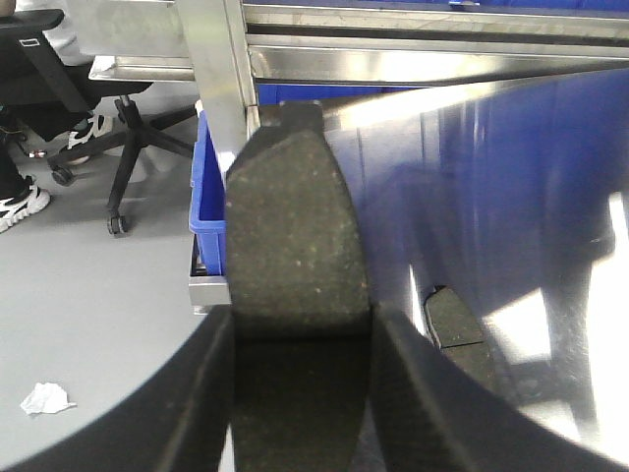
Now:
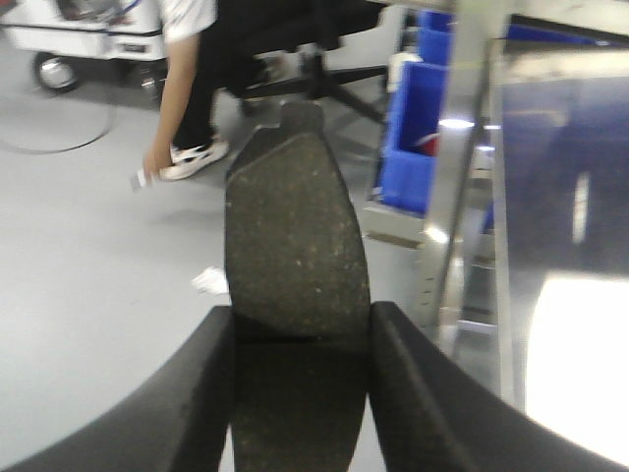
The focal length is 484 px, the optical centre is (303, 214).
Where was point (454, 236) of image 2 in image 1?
hidden
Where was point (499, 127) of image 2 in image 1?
hidden
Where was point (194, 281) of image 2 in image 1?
[23, 405]
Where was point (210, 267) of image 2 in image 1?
[40, 382]
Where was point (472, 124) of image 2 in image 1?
hidden
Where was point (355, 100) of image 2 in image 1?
[177, 147]
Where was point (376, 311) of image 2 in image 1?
on the gripper
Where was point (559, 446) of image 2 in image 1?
on the gripper
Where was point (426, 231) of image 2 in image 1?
hidden
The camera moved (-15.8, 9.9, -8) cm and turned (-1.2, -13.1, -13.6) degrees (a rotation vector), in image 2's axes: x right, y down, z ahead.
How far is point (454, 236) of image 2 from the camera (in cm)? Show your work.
Match in image 1: hidden, so can't triangulate
Estimated depth: about 95.8 cm
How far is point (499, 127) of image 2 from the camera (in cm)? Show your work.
Match in image 1: hidden, so can't triangulate
Estimated depth: about 52.6 cm
